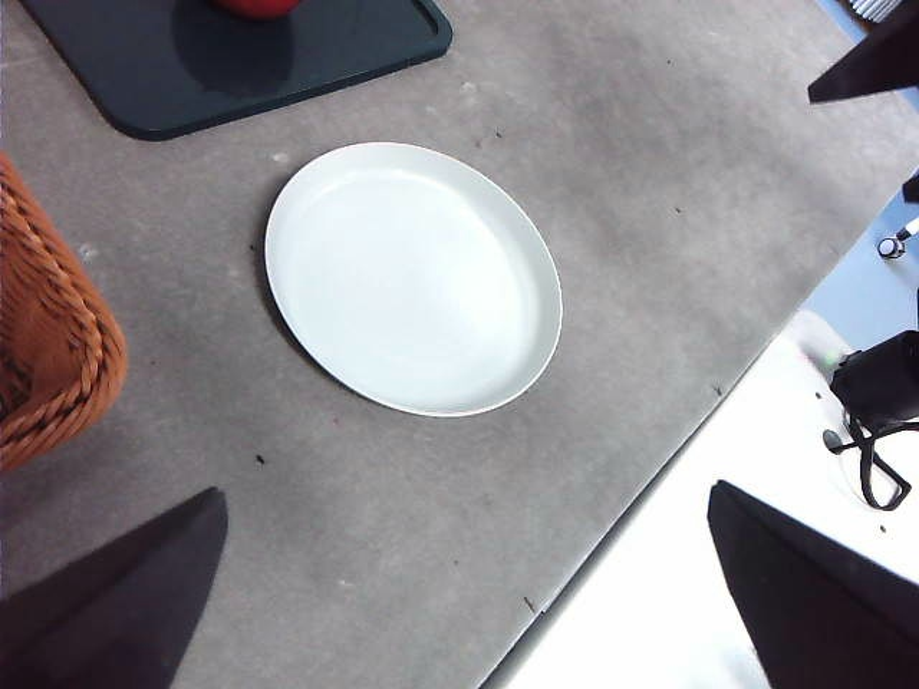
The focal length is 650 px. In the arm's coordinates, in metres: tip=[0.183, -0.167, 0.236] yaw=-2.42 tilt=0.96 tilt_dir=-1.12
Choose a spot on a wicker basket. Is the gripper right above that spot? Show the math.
Wicker basket: pixel (62, 340)
Where the gripper would land: (305, 649)
Offset right in the picture ≈ -0.118 m
Offset up in the picture ≈ 0.101 m
Picture right, in the arm's axes = (cos(yaw), sin(yaw)) = (cos(-2.42), sin(-2.42)) = (-0.751, -0.661)
Picture up, in the arm's axes = (-sin(yaw), cos(yaw)) = (0.661, -0.751)
Move = offset right * picture right + offset up * picture up = -0.118 * (-0.751, -0.661) + 0.101 * (0.661, -0.751) = (0.155, 0.002) m
Goal = tip + move = (0.183, -0.167) + (0.155, 0.002) = (0.338, -0.165) m
Length of the move = sqrt(0.155^2 + 0.002^2) = 0.155 m
Lined up (within 0.02 m)? 0.155 >= 0.02, so no
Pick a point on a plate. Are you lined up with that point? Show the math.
Plate: pixel (412, 279)
Where the gripper would land: (305, 649)
Offset right in the picture ≈ 0.037 m
Offset up in the picture ≈ 0.209 m
Picture right, in the arm's axes = (cos(yaw), sin(yaw)) = (cos(-2.42), sin(-2.42)) = (-0.751, -0.661)
Picture up, in the arm's axes = (-sin(yaw), cos(yaw)) = (0.661, -0.751)
Move = offset right * picture right + offset up * picture up = 0.037 * (-0.751, -0.661) + 0.209 * (0.661, -0.751) = (0.110, -0.181) m
Goal = tip + move = (0.183, -0.167) + (0.110, -0.181) = (0.293, -0.348) m
Length of the move = sqrt(0.110^2 + (-0.181)^2) = 0.212 m
Lined up (within 0.02 m)? 0.212 >= 0.02, so no
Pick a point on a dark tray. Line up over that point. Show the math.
Dark tray: pixel (170, 68)
Where the gripper would land: (305, 649)
Offset right in the picture ≈ -0.123 m
Offset up in the picture ≈ 0.308 m
Picture right, in the arm's axes = (cos(yaw), sin(yaw)) = (cos(-2.42), sin(-2.42)) = (-0.751, -0.661)
Picture up, in the arm's axes = (-sin(yaw), cos(yaw)) = (0.661, -0.751)
Move = offset right * picture right + offset up * picture up = -0.123 * (-0.751, -0.661) + 0.308 * (0.661, -0.751) = (0.296, -0.150) m
Goal = tip + move = (0.183, -0.167) + (0.296, -0.150) = (0.479, -0.317) m
Length of the move = sqrt(0.296^2 + (-0.150)^2) = 0.332 m
Already lined up (within 0.02 m)? 0.332 >= 0.02, so no
